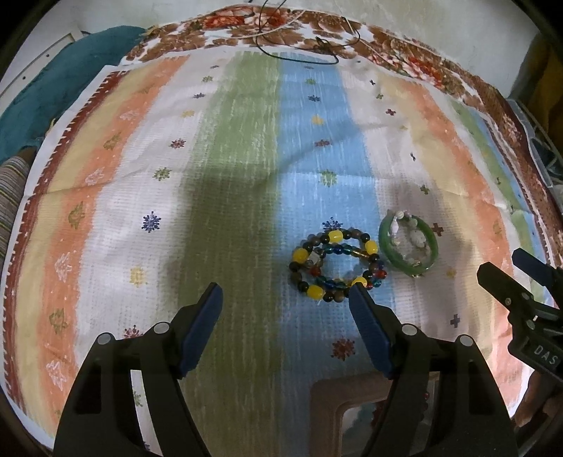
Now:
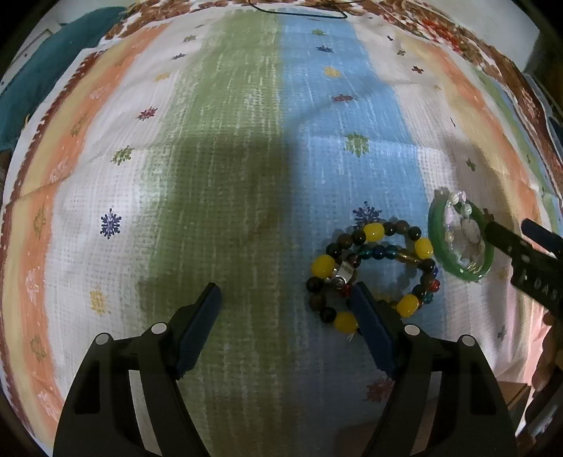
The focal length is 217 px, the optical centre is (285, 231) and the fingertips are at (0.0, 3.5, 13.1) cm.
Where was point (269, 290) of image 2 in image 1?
[265, 268]
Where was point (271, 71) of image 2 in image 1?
[272, 119]
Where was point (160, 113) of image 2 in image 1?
[188, 145]
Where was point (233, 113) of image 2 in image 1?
[244, 152]
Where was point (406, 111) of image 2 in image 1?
[370, 151]
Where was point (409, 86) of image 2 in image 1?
[377, 129]
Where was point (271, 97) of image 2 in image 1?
[271, 141]
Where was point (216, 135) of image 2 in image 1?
[232, 168]
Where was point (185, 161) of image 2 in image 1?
[211, 184]
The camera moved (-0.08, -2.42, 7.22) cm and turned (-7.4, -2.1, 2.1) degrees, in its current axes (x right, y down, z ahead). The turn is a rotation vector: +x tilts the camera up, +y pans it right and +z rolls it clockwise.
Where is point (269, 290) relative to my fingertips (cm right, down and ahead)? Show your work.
Match in image 1: (265, 268)
Lens distortion: small
With the camera's turn undone = (265, 268) rotated by (7.4, 2.1, -2.1) degrees = (274, 240)
Parallax in y = 240 - 290 = -50 px
Pixels from centre = 240 - 231 = 9 px
Depth = (focal length × move down - pixels from centre × move ahead) / parallax = (217 × (-2.42) - 9 × 7.22) / (-50) = (-525.14 - 64.98) / (-50) = -590.12 / (-50) = 11.8 cm
Right of the camera = (x - centre x) × depth / focal length = (269 - 285) × 11.8 / 217 = -0.9 cm
Down from the camera = (y - centre y) × depth / focal length = (290 - 231) × 11.8 / 217 = 3.2 cm
From the fingertips = (right, down, depth) - fingertips = (-0.9, 3.2, 11.8) - (0.0, 3.5, 13.1) = (-0.9, -0.3, -1.3) cm
Between the fingers? yes
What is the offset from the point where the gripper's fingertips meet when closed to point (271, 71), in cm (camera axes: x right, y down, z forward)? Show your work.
Match in image 1: (272, 119)
Lens distortion: too large to triangulate
Estimated depth ≈ 17.4 cm
Right of the camera ≈ -1.4 cm
Down from the camera ≈ -16.1 cm
From the fingertips = (right, down, depth) - fingertips = (-1.4, -16.1, 17.4) - (0.0, 3.5, 13.1) = (-1.4, -19.6, 4.3) cm
Between the fingers? no
